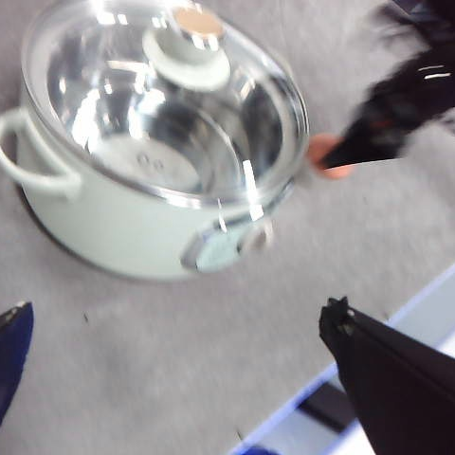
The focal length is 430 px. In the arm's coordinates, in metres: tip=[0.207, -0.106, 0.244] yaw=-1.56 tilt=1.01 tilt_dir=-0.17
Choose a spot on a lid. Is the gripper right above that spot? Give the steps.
Lid: at (222, 127)
Going straight down, the gripper lands at: (95, 449)
Gap right in the image ≈ 0.098 m
Gap up in the image ≈ 0.314 m
Image right, in the arm's axes = (cos(yaw), sin(yaw)) = (cos(-1.56), sin(-1.56)) = (0.011, -1.000)
Image up, in the arm's axes = (-sin(yaw), cos(yaw)) = (1.000, 0.011)
Move = gap right × image right + gap up × image up = 0.098 × (0.011, -1.000) + 0.314 × (1.000, 0.011) = (0.315, -0.095) m
Goal = tip + move = (0.207, -0.106) + (0.315, -0.095) = (0.522, -0.201) m
Distance to move = √(0.315² + (-0.095)²) = 0.329 m
Lined up (within 0.02 m)? 0.329 ≥ 0.02, so no
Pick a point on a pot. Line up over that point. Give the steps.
Pot: at (158, 125)
Going straight down, the gripper lands at: (95, 449)
Gap right in the image ≈ 0.031 m
Gap up in the image ≈ 0.321 m
Image right, in the arm's axes = (cos(yaw), sin(yaw)) = (cos(-1.56), sin(-1.56)) = (0.011, -1.000)
Image up, in the arm's axes = (-sin(yaw), cos(yaw)) = (1.000, 0.011)
Move = gap right × image right + gap up × image up = 0.031 × (0.011, -1.000) + 0.321 × (1.000, 0.011) = (0.321, -0.027) m
Goal = tip + move = (0.207, -0.106) + (0.321, -0.027) = (0.528, -0.133) m
Distance to move = √(0.321² + (-0.027)²) = 0.322 m
Lined up before the move (within 0.02 m)? 0.322 ≥ 0.02, so no
